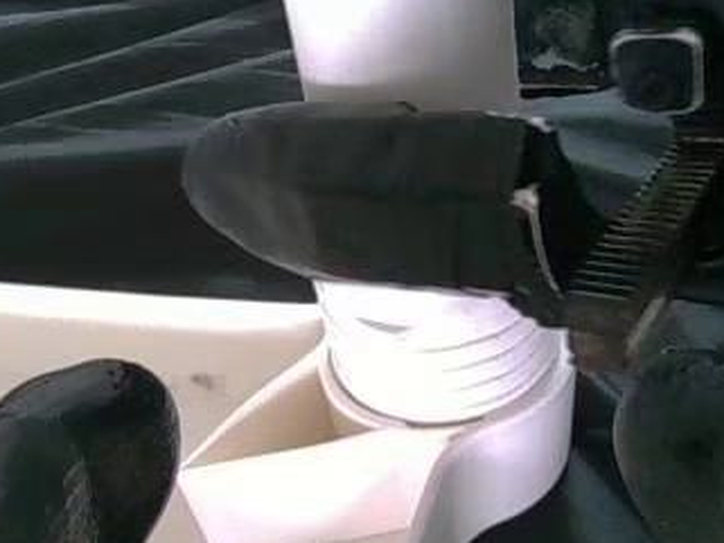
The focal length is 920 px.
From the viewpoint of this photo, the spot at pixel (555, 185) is 0.117 m away.
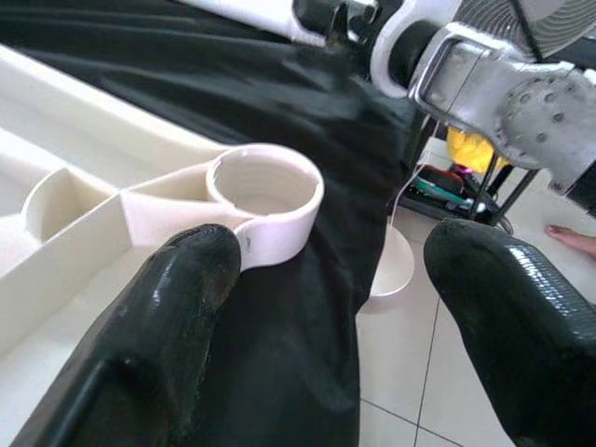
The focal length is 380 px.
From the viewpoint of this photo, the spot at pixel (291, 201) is 0.202 m away.
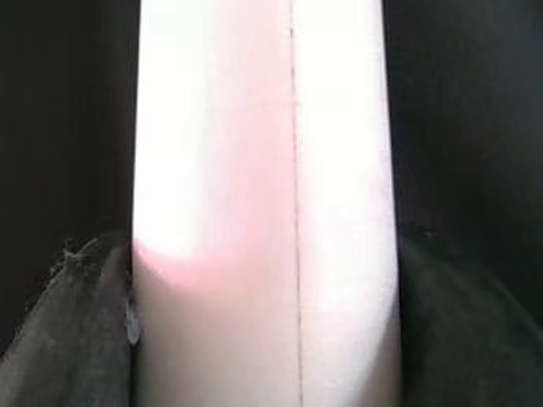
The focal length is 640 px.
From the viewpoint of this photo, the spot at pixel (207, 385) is 0.072 m away.
